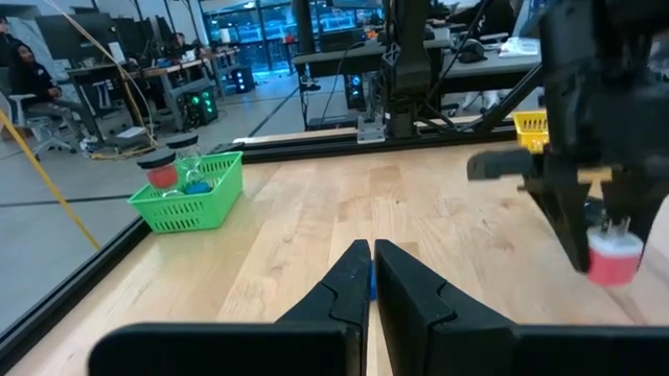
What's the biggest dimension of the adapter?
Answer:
4.4 centimeters
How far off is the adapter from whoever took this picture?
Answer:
23.9 centimeters
